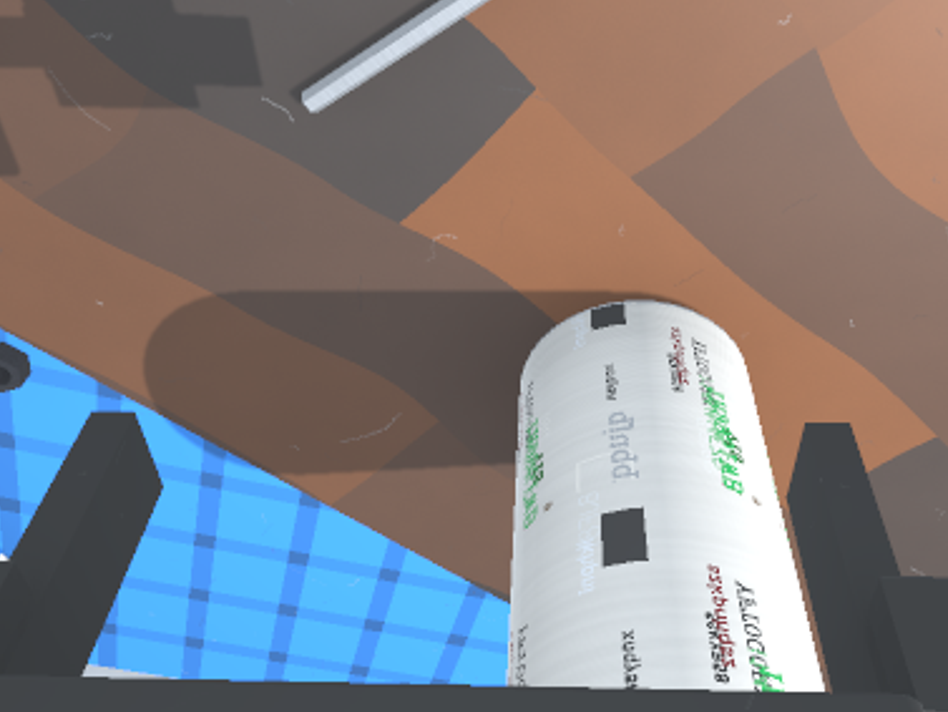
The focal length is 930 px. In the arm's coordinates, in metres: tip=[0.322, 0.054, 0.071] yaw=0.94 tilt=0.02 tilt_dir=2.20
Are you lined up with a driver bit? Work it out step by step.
Driver bit: pixel (461, 1)
Where the gripper would land: (507, 83)
Offset right in the picture ~ -0.010 m
Offset up in the picture ~ 0.022 m
Picture right, in the arm's axes = (cos(yaw), sin(yaw)) = (cos(0.94), sin(0.94)) = (0.590, 0.808)
Picture up, in the arm's axes = (-sin(yaw), cos(yaw)) = (-0.808, 0.590)
Move = offset right * picture right + offset up * picture up = -0.010 * (0.590, 0.808) + 0.022 * (-0.808, 0.590) = (-0.024, 0.005) m
Goal = tip + move = (0.322, 0.054) + (-0.024, 0.005) = (0.298, 0.059) m
Distance to move = sqrt((-0.024)**2 + 0.005**2) = 0.025 m
Lined up (within 0.02 m)? 0.025 >= 0.02, so no
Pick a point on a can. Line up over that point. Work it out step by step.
Can: pixel (650, 514)
Where the gripper would land: (507, 83)
Offset right in the picture ~ 0.031 m
Offset up in the picture ~ -0.061 m
Picture right, in the arm's axes = (cos(yaw), sin(yaw)) = (cos(0.94), sin(0.94)) = (0.590, 0.808)
Picture up, in the arm's axes = (-sin(yaw), cos(yaw)) = (-0.808, 0.590)
Move = offset right * picture right + offset up * picture up = 0.031 * (0.590, 0.808) + (-0.061) * (-0.808, 0.590) = (0.068, -0.011) m
Goal = tip + move = (0.322, 0.054) + (0.068, -0.011) = (0.390, 0.043) m
Distance to move = sqrt(0.068**2 + (-0.011)**2) = 0.069 m
Lined up before moving (within 0.02 m)? 0.069 >= 0.02, so no
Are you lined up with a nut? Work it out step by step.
Nut: pixel (1, 368)
Where the gripper would land: (507, 83)
Offset right in the picture ~ -0.153 m
Offset up in the picture ~ -0.092 m
Picture right, in the arm's axes = (cos(yaw), sin(yaw)) = (cos(0.94), sin(0.94)) = (0.590, 0.808)
Picture up, in the arm's axes = (-sin(yaw), cos(yaw)) = (-0.808, 0.590)
Move = offset right * picture right + offset up * picture up = -0.153 * (0.590, 0.808) + (-0.092) * (-0.808, 0.590) = (-0.016, -0.178) m
Goal = tip + move = (0.322, 0.054) + (-0.016, -0.178) = (0.306, -0.124) m
Distance to move = sqrt((-0.016)**2 + (-0.178)**2) = 0.179 m
Lined up (within 0.02 m)? 0.179 >= 0.02, so no
